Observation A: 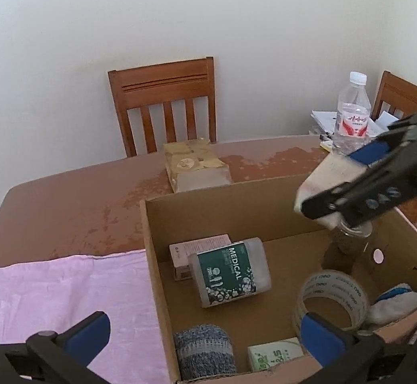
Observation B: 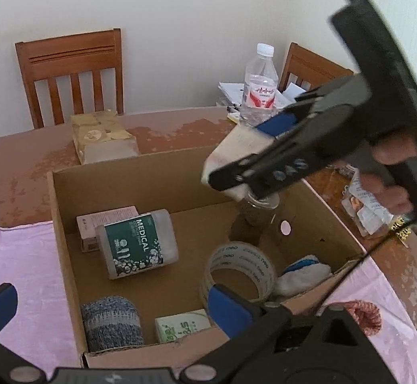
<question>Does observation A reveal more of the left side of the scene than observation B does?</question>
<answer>yes</answer>
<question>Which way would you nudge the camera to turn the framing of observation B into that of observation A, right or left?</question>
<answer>left</answer>
